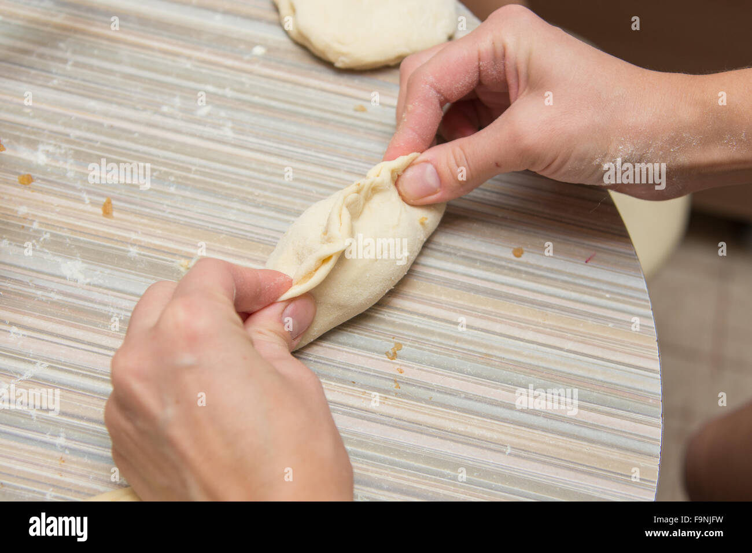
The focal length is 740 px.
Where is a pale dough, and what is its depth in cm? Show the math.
Position in the image: (353, 257)
Opposite edges: (298, 346), (416, 153)
Size in pixels = sqrt((416 - 298)^2 + (346 - 153)^2) = 226 px
True size: about 11.0 cm
Depth = focal length * true size / size in pixels = 740 * 11.0 / 226 = 36.0 cm
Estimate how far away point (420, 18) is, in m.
0.430
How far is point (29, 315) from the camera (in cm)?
36.7
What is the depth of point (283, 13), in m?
0.439
